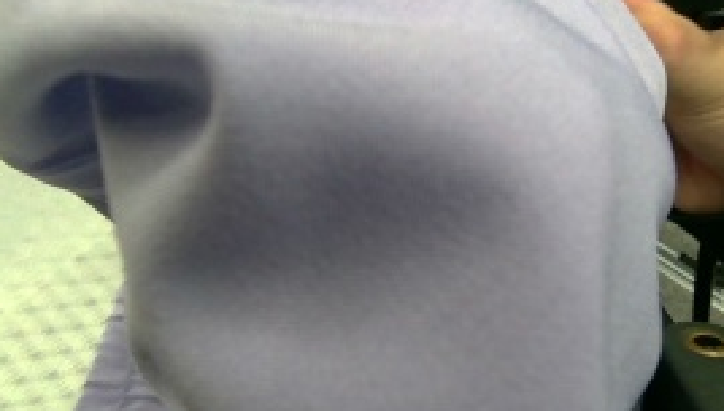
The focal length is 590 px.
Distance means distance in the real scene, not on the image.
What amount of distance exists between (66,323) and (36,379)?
1.8 centimetres

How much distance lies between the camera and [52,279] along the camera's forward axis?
7.49 inches

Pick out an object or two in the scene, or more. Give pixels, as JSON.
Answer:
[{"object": "cloth", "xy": [382, 258]}]

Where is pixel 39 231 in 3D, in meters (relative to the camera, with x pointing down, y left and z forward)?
(0.009, 0.101, 0.200)

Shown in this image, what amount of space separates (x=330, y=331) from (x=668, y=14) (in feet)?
0.499

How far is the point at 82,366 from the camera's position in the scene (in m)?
0.177

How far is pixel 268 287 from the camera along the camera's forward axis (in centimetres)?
6.2

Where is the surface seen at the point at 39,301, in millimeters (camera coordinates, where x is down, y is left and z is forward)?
(29, 95, 185)

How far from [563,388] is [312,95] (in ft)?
0.118

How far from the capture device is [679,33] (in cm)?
16.2

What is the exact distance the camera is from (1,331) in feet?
0.584

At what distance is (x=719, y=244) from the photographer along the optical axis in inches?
8.67

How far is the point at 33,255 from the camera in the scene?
19.4 cm

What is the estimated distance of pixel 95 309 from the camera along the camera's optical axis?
0.187 meters
